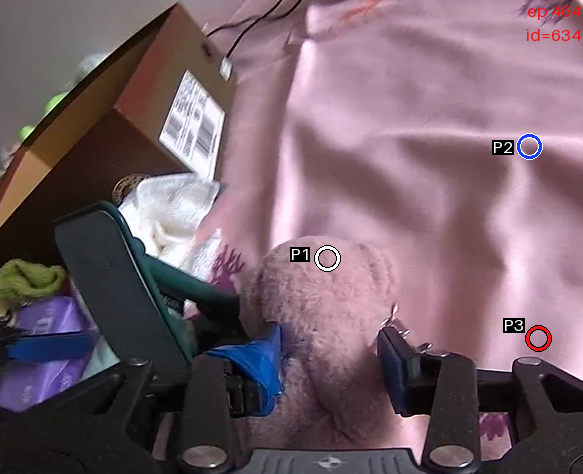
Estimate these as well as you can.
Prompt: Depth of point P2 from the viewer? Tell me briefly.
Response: Looks like 18.2cm.

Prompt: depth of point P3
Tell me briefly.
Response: About 14.4cm.

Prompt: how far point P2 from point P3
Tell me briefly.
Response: It comes to 9.6cm.

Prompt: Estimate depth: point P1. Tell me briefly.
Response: That's 13.9cm.

